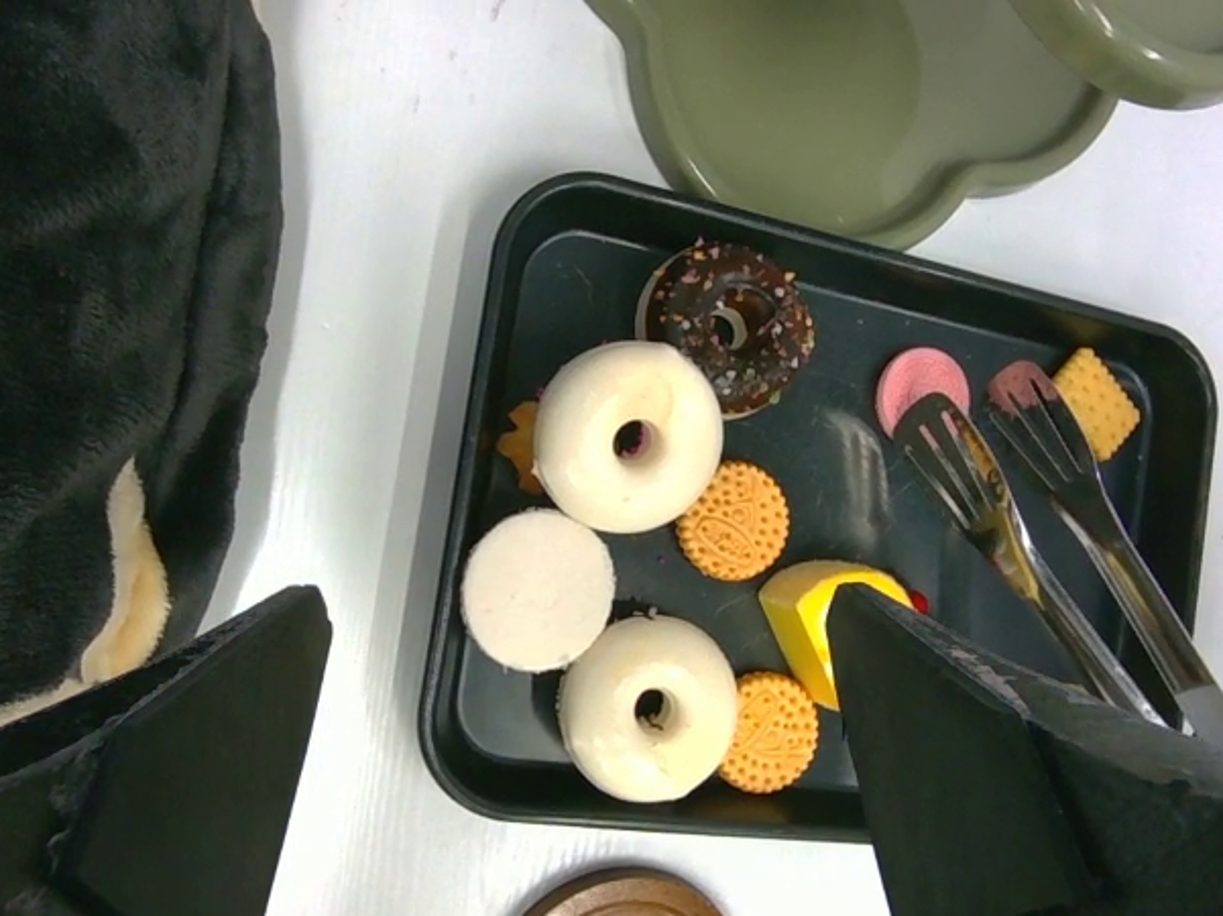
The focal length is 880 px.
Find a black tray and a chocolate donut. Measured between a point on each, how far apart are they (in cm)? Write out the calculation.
Black tray: pixel (595, 229), depth ≈ 34.8 cm
Chocolate donut: pixel (721, 304), depth ≈ 34.0 cm
Gap across the image ≈ 5.8 cm
Depth gap = 34.8 − 34.0 = 0.8 cm
Distance = √(gap across the image² + depth gap²) = √(5.8² + 0.8²) = 5.9 cm
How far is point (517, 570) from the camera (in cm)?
31.2
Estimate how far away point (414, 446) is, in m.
0.333
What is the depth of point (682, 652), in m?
0.330
